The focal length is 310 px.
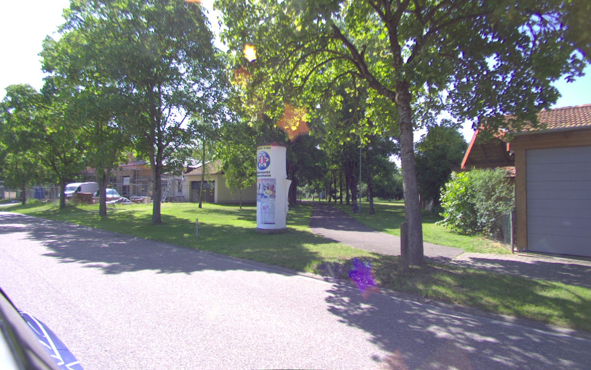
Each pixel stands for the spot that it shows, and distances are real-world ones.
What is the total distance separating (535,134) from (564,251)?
294 cm

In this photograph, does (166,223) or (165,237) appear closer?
(165,237)

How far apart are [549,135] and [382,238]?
5425 mm

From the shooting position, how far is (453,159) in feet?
65.3

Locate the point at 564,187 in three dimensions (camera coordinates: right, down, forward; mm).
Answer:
(6889, 89, 7729)

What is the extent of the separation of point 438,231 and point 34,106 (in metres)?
22.1

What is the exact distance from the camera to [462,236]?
10821 millimetres

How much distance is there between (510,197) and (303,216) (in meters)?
13.0

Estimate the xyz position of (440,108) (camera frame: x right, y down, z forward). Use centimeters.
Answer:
(408, -200, 839)

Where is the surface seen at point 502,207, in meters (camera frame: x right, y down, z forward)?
(6.63, 0.71, 9.64)

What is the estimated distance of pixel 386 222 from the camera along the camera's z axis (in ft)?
55.0

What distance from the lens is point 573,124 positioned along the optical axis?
24.4ft

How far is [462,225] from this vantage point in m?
11.5

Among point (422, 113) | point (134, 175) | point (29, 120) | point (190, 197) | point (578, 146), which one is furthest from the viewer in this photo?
point (134, 175)

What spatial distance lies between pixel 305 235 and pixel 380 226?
17.1 ft

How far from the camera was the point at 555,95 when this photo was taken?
248 inches

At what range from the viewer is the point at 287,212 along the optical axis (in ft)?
38.8

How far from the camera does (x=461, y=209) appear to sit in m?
11.3

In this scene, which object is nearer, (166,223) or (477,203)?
(477,203)

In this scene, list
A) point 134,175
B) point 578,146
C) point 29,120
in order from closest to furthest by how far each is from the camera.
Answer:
point 578,146
point 29,120
point 134,175

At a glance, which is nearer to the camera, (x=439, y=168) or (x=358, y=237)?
(x=358, y=237)

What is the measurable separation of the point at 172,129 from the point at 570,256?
46.2 feet

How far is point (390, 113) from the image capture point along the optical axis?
31.2 ft
